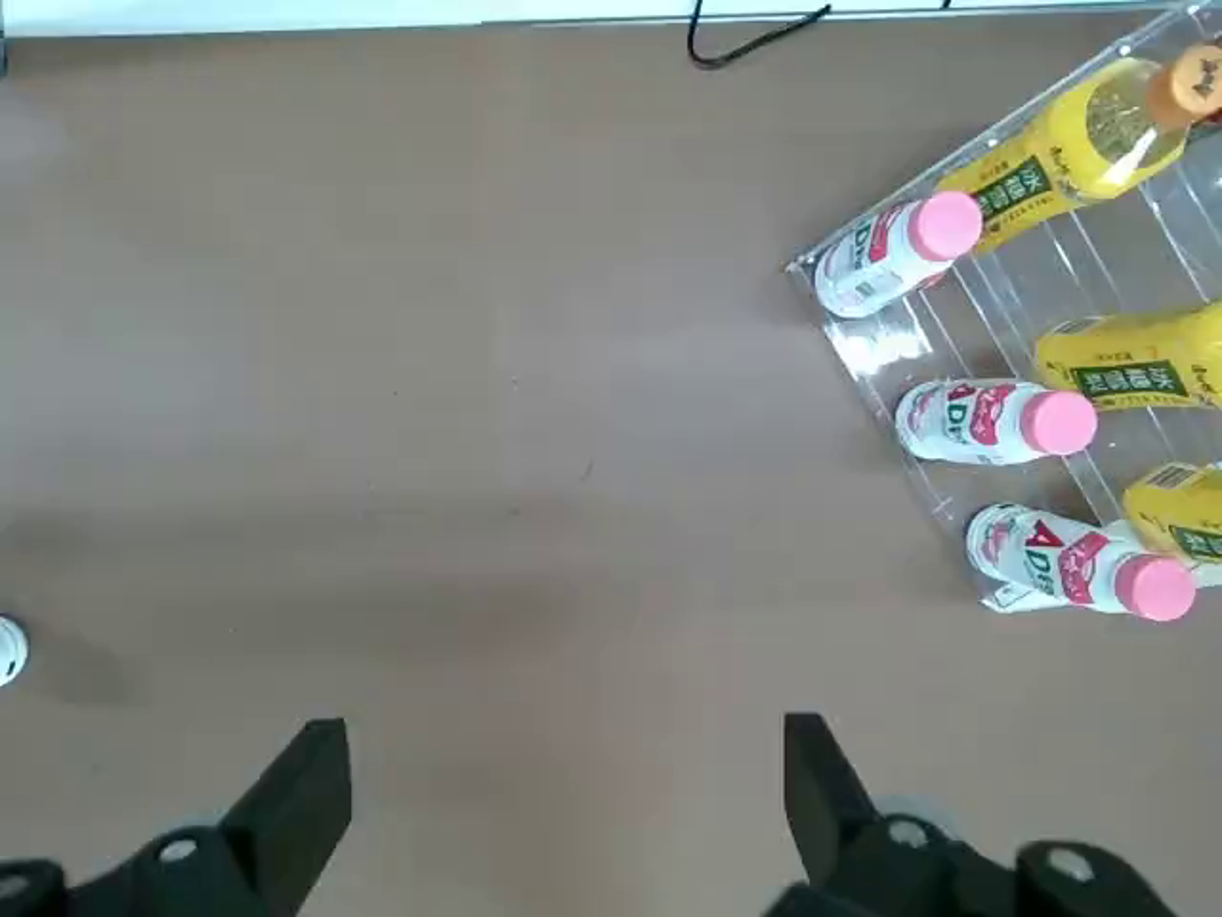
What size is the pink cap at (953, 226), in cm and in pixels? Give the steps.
Real span ≈ 4.2 cm
Opposite edges: (909, 226), (982, 226)
Apparent span = 982 - 909 = 73 px
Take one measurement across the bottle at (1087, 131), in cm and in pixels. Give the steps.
Real span ≈ 6.0 cm
Opposite edges: (1064, 92), (1124, 192)
Apparent span = sqrt((1124 - 1064)^2 + (192 - 92)^2) = 117 px
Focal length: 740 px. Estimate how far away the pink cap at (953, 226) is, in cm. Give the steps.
Depth = focal length * real span / apparent span = 740 * 4.2 / 73 = 42.6 cm
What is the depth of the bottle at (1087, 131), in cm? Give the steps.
Depth = focal length * real span / apparent span = 740 * 6.0 / 117 = 37.9 cm
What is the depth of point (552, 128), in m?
0.630
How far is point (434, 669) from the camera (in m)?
0.660
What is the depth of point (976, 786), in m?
0.666
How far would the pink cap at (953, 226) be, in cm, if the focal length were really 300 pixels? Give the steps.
Depth = focal length * real span / apparent span = 300 * 4.2 / 73 = 17.3 cm
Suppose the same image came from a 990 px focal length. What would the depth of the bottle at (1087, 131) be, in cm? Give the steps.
Depth = focal length * real span / apparent span = 990 * 6.0 / 117 = 50.8 cm
